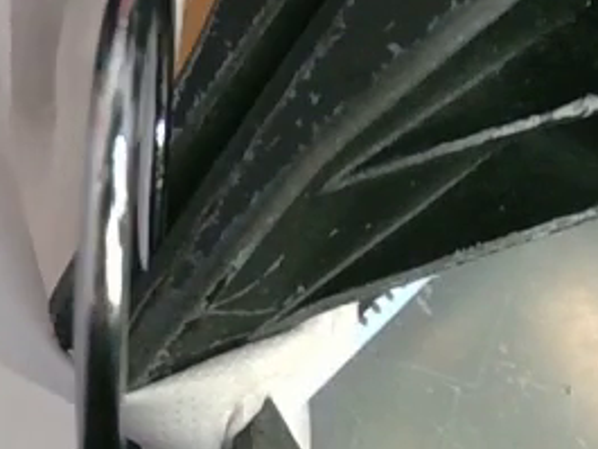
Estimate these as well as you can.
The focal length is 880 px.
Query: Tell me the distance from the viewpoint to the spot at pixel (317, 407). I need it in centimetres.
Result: 50.3 centimetres
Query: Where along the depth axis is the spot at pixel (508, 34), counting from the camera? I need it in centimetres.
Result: 9.9 centimetres
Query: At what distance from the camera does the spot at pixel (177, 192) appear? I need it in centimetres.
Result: 9.6 centimetres
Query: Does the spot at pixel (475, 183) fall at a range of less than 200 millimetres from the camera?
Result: yes
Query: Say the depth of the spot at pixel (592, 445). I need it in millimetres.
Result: 593 millimetres
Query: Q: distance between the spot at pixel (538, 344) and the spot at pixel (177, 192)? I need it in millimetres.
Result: 505 millimetres
